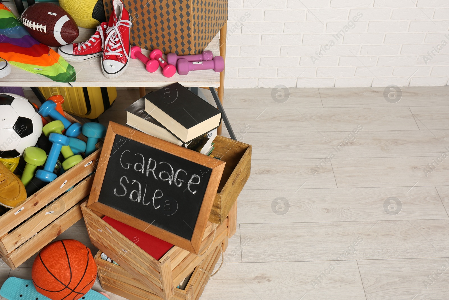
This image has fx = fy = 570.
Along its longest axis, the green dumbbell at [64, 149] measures 0.17 meters.
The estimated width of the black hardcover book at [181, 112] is 0.14 meters.
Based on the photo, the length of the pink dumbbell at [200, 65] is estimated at 0.16 meters.
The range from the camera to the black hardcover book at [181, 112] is 1.77 meters.
